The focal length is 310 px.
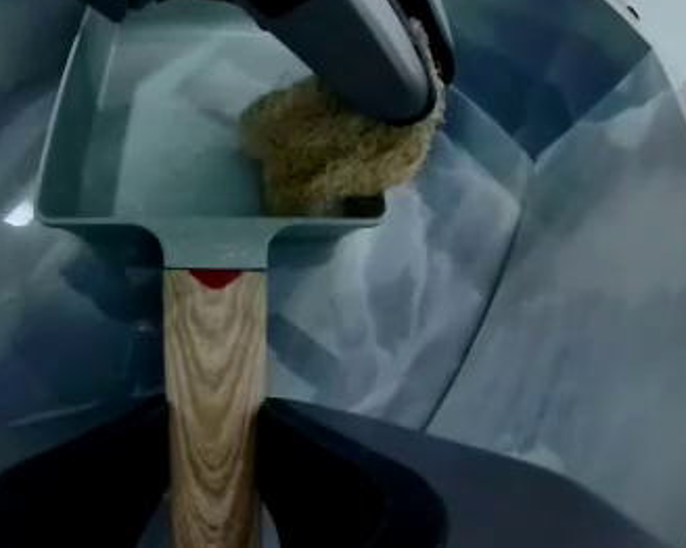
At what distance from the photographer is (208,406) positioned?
3.77 inches

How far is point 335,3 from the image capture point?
68 millimetres

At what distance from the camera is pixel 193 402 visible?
94 millimetres

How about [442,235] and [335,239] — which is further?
[442,235]

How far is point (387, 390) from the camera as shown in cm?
16.8

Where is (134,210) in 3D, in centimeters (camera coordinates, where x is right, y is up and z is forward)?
(-10.5, 3.3, 13.6)

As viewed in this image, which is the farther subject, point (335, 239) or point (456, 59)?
point (456, 59)

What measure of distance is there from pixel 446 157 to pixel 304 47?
0.554 feet

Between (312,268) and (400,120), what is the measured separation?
0.288ft

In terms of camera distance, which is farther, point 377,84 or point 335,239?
point 335,239

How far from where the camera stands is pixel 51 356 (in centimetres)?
10.5

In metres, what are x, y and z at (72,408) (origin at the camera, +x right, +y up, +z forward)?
(-0.119, -0.068, 0.105)

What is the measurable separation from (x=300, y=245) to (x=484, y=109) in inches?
8.35

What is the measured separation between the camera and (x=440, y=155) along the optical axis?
22.6cm

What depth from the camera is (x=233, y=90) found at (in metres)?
0.173

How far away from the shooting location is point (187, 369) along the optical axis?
9.6cm

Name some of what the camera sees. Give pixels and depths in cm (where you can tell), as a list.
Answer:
- square grey-green pan [132, 153]: 14.1 cm
- wooden handle [212, 436]: 9.4 cm
- steel sink [561, 245]

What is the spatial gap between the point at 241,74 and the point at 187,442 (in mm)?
211
